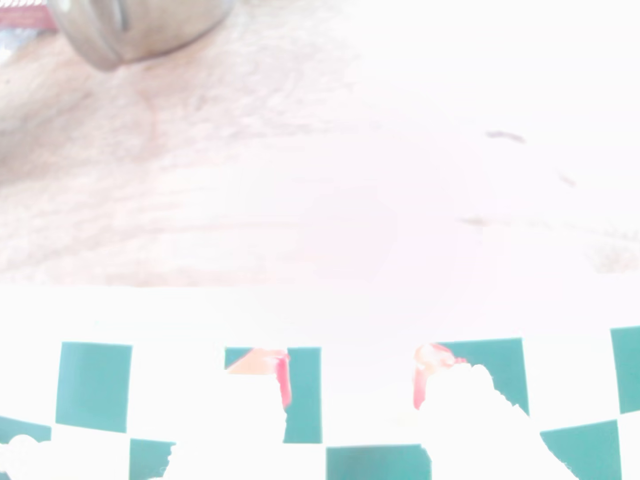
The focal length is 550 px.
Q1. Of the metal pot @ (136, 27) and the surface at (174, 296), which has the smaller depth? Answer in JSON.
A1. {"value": "surface at (174, 296)"}

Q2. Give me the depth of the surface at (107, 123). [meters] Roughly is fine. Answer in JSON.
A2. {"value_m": 0.26}

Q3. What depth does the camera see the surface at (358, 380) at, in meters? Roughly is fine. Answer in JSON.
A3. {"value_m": 0.19}

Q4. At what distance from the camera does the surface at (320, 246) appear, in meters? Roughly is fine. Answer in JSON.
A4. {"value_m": 0.22}

